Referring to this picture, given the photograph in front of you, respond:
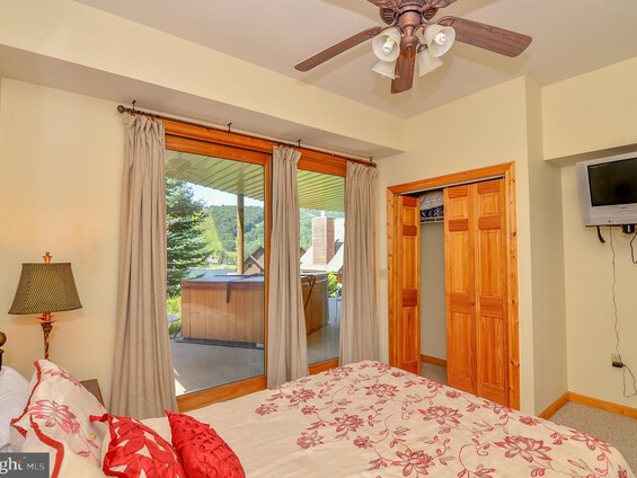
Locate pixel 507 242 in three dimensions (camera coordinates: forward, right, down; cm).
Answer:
(301, 170, 3)

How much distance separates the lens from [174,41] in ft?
8.18

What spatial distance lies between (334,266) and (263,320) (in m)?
1.10

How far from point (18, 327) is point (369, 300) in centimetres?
300

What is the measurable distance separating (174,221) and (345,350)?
223 cm

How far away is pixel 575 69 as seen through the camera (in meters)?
2.86

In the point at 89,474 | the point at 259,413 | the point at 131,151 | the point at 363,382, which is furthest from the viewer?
the point at 131,151

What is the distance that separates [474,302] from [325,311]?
5.23 ft

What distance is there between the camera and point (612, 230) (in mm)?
3052

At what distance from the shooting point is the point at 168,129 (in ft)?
9.22

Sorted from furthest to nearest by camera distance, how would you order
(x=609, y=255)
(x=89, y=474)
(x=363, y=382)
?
(x=609, y=255), (x=363, y=382), (x=89, y=474)

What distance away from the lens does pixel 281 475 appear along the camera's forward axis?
50.5 inches

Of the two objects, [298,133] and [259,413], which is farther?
[298,133]

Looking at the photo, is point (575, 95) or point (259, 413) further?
point (575, 95)

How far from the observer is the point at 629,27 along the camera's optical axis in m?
2.30

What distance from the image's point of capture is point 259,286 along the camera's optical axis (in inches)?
133

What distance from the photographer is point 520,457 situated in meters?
1.32

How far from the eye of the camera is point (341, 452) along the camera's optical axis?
142cm

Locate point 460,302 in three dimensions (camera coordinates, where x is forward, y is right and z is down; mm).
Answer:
(3419, 1437, 642)

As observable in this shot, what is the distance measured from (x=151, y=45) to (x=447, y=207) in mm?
2911

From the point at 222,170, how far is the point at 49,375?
7.35 ft

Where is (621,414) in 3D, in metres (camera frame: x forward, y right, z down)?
(2.92, 2.67, 1.54)
